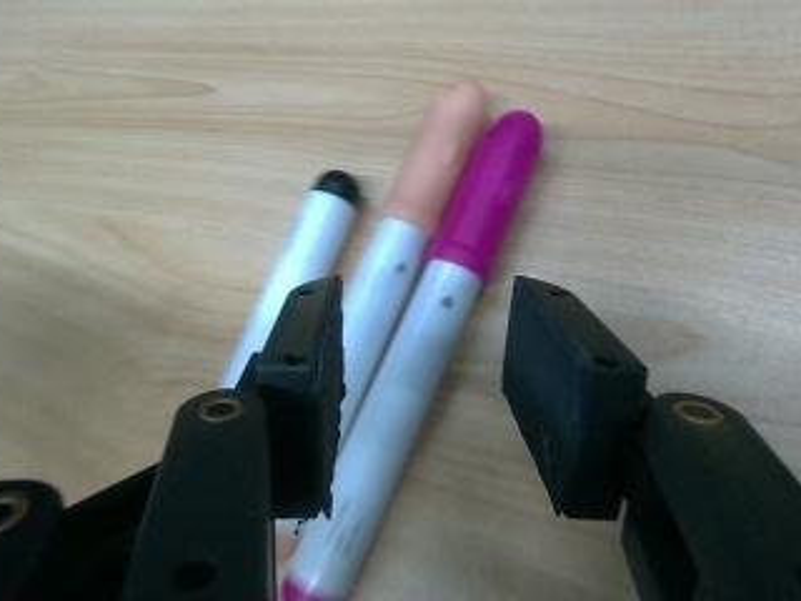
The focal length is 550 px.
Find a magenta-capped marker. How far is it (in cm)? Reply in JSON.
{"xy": [469, 236], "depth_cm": 13.3}
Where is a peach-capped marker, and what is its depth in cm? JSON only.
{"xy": [424, 161], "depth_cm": 14.3}
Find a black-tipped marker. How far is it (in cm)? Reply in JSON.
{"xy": [311, 236], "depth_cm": 14.9}
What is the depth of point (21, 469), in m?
0.171
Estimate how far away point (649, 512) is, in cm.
6.4
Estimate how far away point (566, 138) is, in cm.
15.0
